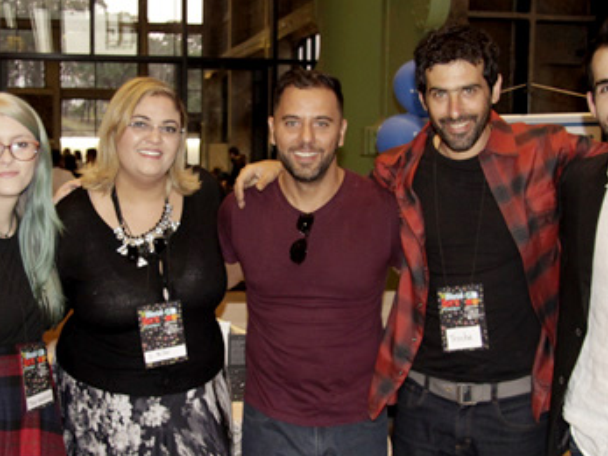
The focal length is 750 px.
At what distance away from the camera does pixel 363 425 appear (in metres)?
2.07

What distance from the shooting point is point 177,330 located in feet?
6.63

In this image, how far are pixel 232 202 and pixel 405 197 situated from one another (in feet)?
1.68

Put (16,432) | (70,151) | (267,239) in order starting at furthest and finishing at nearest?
(70,151), (267,239), (16,432)

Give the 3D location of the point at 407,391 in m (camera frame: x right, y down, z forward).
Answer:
(0.29, 0.47, 2.16)

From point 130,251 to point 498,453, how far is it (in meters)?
1.15

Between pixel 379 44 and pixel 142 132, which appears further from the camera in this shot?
pixel 379 44

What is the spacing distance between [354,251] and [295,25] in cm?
678

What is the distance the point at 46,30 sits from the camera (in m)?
7.86

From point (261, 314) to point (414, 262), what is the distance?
0.45 m

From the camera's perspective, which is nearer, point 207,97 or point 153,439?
point 153,439

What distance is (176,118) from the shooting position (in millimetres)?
2126

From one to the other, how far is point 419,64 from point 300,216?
1.81 ft

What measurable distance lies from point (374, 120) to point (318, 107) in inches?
106

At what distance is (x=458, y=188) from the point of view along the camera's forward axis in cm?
214

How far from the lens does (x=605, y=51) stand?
190 centimetres

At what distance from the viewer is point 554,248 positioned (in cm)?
214

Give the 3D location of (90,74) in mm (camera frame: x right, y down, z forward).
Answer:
(-2328, -1670, 8010)

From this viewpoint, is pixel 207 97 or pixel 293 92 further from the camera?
pixel 207 97

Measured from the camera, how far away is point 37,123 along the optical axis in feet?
6.21

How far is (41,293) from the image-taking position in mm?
1870

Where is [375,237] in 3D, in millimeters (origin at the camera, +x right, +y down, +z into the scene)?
(200, 28, 2124)

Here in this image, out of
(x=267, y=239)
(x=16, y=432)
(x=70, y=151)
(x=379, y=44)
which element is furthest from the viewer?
(x=70, y=151)
